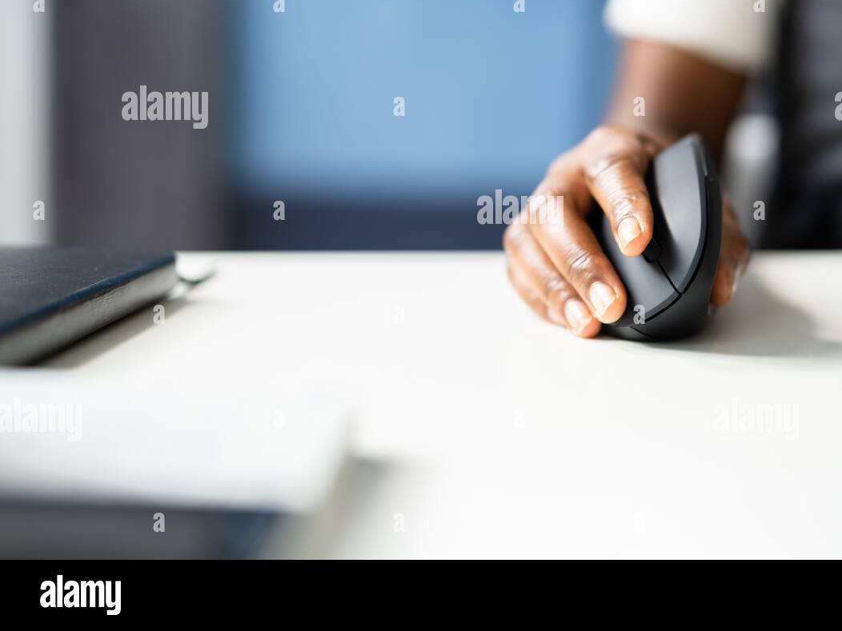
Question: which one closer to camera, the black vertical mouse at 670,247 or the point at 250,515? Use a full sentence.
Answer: Of the two, the black vertical mouse at 670,247 and the point at 250,515, the one nearest the camera is the point at 250,515.

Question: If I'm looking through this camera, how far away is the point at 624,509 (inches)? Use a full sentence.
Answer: From the lens, the point at 624,509 is about 12.7 in away.

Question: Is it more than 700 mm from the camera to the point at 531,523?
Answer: nope

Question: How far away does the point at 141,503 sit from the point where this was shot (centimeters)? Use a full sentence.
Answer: In camera coordinates, the point at 141,503 has a depth of 29.9 cm.

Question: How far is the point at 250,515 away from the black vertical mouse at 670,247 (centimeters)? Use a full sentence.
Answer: The point at 250,515 and the black vertical mouse at 670,247 are 22.9 cm apart.

